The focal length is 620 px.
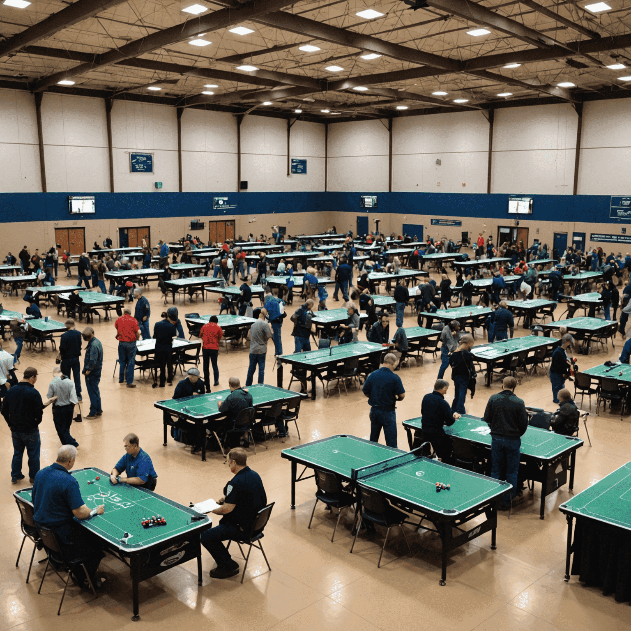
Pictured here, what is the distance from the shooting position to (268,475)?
28.9 feet

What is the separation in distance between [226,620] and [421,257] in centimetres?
2534

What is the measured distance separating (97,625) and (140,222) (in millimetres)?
32124

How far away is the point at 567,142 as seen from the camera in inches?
1298

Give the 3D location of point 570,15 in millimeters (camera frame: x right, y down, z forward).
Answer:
(7444, -8738, 18141)

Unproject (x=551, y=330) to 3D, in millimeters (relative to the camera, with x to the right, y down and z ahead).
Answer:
(6301, 411, 16609)

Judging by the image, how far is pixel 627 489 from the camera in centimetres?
670

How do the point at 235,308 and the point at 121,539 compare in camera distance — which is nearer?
the point at 121,539

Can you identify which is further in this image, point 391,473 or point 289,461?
point 289,461

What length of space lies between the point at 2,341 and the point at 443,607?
1503 centimetres

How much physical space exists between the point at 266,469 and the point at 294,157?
36497mm

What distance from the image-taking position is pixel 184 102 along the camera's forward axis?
116 feet

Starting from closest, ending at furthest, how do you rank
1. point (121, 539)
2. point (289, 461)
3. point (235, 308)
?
point (121, 539) < point (289, 461) < point (235, 308)

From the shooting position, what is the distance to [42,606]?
19.0 ft

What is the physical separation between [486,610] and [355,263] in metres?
27.2

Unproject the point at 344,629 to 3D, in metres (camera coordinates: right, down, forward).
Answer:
(0.25, 2.79, 5.51)

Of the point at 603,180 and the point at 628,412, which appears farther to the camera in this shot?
the point at 603,180

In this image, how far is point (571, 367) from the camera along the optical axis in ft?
39.6

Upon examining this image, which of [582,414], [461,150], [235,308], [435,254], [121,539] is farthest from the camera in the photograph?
[461,150]

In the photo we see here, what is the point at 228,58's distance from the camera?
23922 mm

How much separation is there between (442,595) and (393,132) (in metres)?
38.4

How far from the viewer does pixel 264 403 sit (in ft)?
31.6

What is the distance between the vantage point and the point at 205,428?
9.20 m
